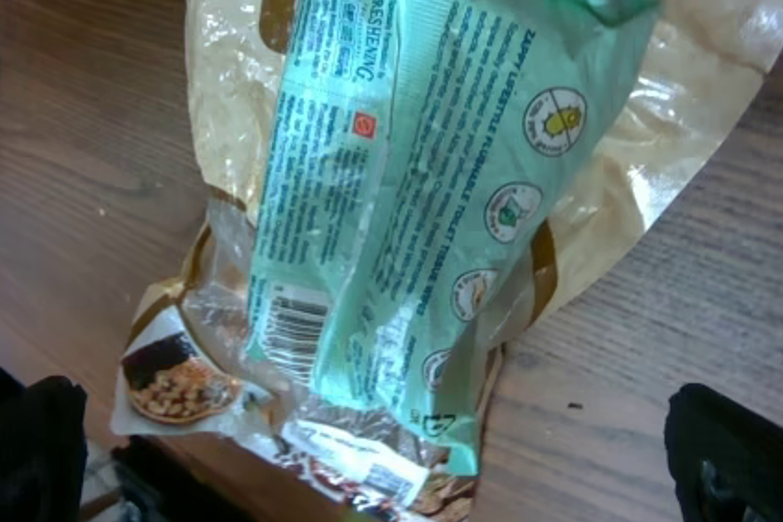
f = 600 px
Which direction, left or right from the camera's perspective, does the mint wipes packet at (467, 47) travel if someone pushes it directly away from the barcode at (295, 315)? right
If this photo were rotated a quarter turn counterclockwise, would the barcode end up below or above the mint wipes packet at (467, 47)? below
